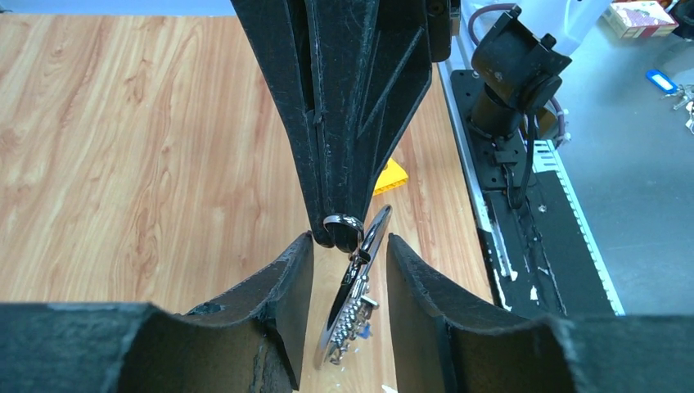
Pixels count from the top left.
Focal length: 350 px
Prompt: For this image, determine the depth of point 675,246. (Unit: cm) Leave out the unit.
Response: 40.8

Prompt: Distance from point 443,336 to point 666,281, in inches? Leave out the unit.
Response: 18.5

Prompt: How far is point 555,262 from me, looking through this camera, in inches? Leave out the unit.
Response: 15.3

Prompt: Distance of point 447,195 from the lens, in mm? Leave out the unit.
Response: 427

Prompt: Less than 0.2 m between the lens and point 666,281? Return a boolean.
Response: False

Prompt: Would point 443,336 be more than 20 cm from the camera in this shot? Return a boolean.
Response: False

